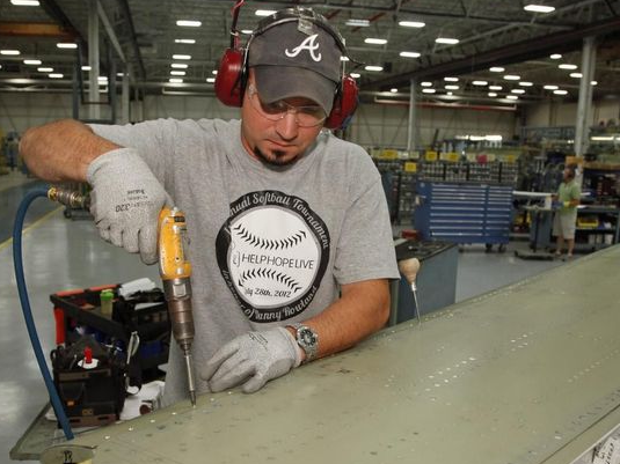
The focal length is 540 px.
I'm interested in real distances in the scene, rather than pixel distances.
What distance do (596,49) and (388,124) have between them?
18.7 metres

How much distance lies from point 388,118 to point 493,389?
29.9 meters

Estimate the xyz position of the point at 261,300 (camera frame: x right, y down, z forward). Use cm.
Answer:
(-13, 18, 143)

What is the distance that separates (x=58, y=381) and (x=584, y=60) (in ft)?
40.2

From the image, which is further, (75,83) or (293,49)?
(75,83)

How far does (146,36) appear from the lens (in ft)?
53.8

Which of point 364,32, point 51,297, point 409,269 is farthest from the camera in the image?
point 364,32

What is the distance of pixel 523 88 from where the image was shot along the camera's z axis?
26.8m

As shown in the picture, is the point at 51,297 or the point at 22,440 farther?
the point at 51,297

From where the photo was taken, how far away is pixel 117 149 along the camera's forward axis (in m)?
1.21

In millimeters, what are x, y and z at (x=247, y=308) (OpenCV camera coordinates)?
(-164, 201, 1432)

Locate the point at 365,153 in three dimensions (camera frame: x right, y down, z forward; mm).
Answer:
(154, -219, 1508)

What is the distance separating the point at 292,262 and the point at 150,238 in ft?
1.37

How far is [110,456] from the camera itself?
0.89 metres

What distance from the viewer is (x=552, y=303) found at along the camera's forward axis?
6.62ft

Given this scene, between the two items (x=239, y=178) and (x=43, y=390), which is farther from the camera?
(x=43, y=390)

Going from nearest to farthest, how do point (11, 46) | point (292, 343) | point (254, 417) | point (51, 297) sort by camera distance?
point (254, 417)
point (292, 343)
point (51, 297)
point (11, 46)

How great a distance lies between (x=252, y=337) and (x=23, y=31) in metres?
15.1

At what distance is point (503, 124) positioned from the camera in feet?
105

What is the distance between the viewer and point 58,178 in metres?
1.29

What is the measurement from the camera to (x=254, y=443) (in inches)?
37.5

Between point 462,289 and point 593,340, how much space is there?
17.7ft

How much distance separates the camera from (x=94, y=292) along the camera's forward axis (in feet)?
12.1
